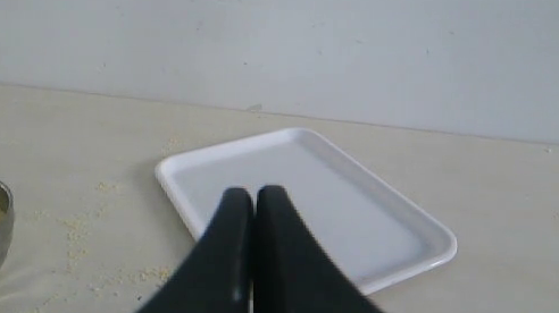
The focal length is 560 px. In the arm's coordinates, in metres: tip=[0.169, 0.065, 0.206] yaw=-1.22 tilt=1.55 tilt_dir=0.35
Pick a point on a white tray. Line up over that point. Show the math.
White tray: pixel (377, 236)
Where the gripper would land: below the image
Error right in the image ≈ 0.100 m
Error up in the image ≈ 0.301 m
Image right, in the arm's axes = (cos(yaw), sin(yaw)) = (cos(-1.22), sin(-1.22)) = (0.344, -0.939)
Image up, in the arm's axes = (-sin(yaw), cos(yaw)) = (0.939, 0.344)
Move = error right × image right + error up × image up = 0.100 × (0.344, -0.939) + 0.301 × (0.939, 0.344) = (0.317, 0.010) m
Target = tip + move = (0.169, 0.065) + (0.317, 0.010) = (0.486, 0.075) m
Distance to move = √(0.317² + 0.010²) = 0.317 m
Already lined up (within 0.02 m)? 0.317 ≥ 0.02, so no
